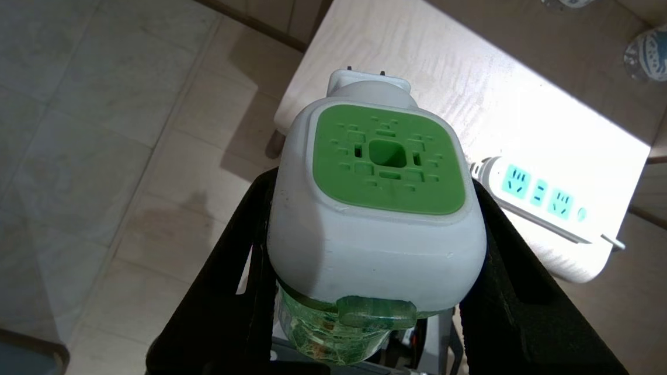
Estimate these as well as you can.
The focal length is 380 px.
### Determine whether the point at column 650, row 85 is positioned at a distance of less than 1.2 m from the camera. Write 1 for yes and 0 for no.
1

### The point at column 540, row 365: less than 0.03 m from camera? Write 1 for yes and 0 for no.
0

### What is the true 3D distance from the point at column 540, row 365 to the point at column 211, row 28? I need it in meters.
~1.212 m.

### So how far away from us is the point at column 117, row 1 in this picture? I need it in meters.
~1.063 m.

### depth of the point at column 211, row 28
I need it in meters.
~1.105 m.

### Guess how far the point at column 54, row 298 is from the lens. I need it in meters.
~1.029 m.

